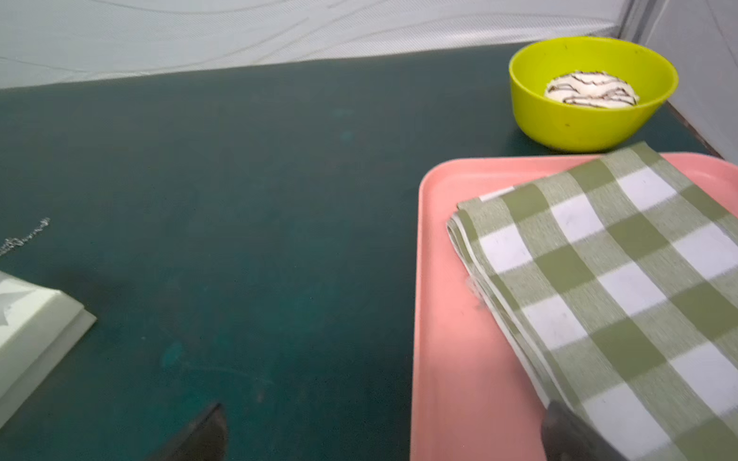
Camera distance of the surface at x=178, y=267? In centimeters, please. Just the number.
23.9
how far between the surface at x=178, y=267 and the surface at x=104, y=321
In centimeters, please. Just the number.
5.2
Estimate depth: the surface at x=25, y=319. In centimeters, please. Just the number.
18.3
